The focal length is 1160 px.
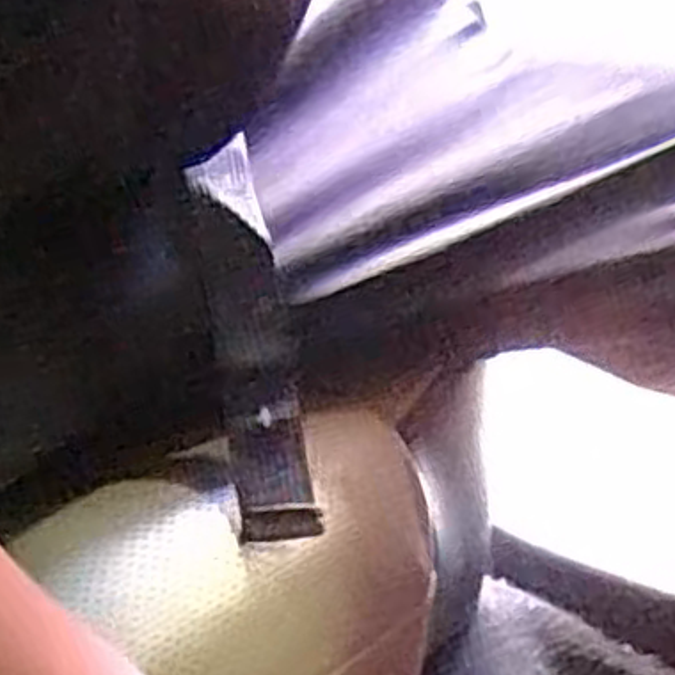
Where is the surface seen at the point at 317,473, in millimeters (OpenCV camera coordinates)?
(-7, 43, 367)

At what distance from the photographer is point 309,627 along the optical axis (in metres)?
0.366

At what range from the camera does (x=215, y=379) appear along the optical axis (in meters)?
0.372

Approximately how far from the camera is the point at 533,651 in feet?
1.935

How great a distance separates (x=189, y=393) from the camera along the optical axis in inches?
14.55

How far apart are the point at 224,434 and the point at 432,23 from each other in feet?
0.779

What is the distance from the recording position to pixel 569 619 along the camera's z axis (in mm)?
607

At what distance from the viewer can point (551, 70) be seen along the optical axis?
51.0 cm

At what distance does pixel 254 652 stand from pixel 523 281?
18.0cm

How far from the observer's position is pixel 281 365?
377 mm

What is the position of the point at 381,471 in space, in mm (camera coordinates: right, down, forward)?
(15, 47, 400)

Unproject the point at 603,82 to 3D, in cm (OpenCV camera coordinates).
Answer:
(11.1, -10.5, 50.8)

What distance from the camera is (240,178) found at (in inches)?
15.61

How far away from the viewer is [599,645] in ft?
1.962

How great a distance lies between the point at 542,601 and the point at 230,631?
307 millimetres
